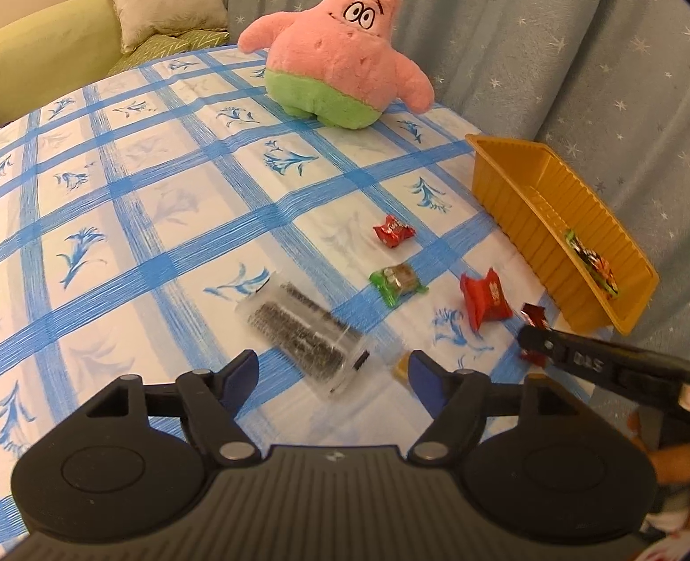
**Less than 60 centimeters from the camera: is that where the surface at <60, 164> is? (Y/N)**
Y

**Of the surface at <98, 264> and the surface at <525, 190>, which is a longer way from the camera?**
the surface at <525, 190>

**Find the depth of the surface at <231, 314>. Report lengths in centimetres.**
22.4 centimeters

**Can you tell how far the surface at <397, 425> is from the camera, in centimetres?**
20.4 centimeters

